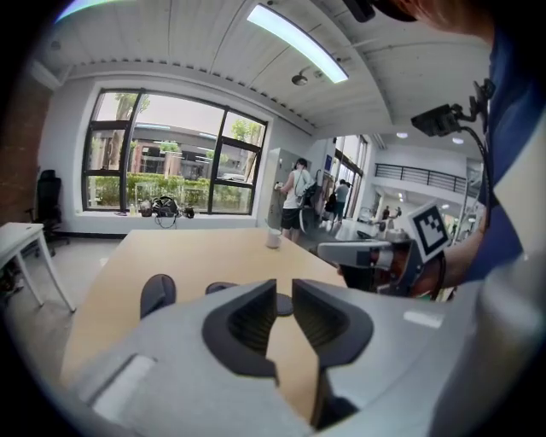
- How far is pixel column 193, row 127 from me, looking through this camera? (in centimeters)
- 178.8 cm.
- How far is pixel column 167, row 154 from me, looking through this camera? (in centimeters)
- 169.6 cm.
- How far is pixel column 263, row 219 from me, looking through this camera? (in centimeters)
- 247.7 cm.
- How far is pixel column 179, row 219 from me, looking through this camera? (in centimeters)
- 185.3 cm.
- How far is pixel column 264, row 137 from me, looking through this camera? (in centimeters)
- 252.6 cm.
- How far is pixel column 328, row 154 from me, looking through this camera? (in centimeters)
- 345.4 cm.
